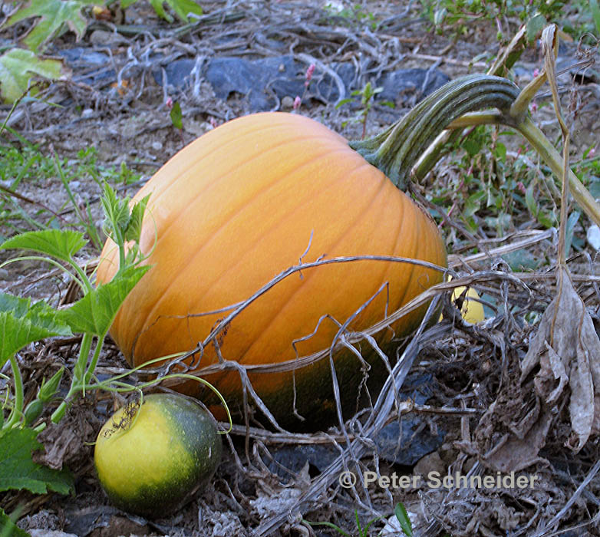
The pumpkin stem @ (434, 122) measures 0.035 m across.
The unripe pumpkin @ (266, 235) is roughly 0.306 m across.
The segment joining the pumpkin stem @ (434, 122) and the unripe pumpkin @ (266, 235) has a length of 0.209 m.
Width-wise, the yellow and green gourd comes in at 0.102 m.
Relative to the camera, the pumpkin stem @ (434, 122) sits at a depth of 0.967 m.
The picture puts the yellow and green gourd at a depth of 0.785 m.
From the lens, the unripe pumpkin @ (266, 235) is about 0.888 m away.
